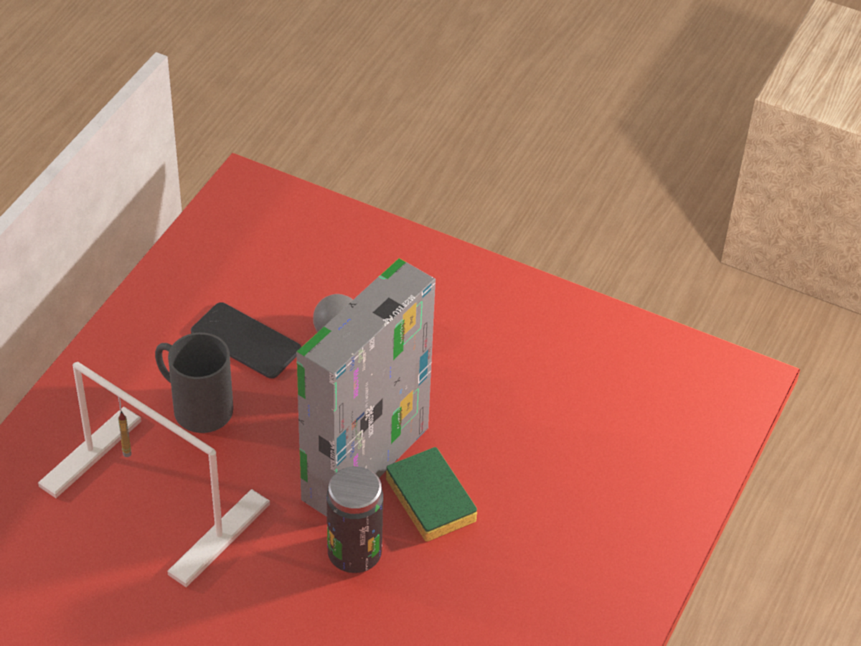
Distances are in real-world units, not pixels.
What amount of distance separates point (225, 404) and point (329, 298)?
0.215 meters

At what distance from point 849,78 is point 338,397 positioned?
5.425 feet

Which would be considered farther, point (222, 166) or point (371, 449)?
point (222, 166)

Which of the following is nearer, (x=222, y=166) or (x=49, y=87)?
(x=222, y=166)

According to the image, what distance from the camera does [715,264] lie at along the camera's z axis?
3.817 metres

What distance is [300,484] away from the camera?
2422mm

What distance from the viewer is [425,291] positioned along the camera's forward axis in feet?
7.573

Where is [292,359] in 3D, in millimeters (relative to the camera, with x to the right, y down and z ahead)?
(-188, 50, 2599)

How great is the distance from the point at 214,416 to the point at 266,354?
0.143 meters

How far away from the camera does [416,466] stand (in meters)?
2.455

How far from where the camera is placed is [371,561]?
7.749ft

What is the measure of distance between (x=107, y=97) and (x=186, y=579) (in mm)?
1959

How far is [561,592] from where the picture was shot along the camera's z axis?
2365 millimetres

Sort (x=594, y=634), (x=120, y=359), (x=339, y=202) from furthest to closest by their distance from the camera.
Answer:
(x=339, y=202)
(x=120, y=359)
(x=594, y=634)

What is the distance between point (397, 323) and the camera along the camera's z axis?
7.498 ft

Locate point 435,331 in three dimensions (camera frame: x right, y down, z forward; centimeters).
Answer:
(0.6, 1.2, 264.7)

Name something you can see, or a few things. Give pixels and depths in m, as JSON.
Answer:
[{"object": "box", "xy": [366, 380], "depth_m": 2.292}, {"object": "jar", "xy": [354, 520], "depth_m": 2.284}]

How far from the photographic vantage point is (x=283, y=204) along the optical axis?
280.5cm
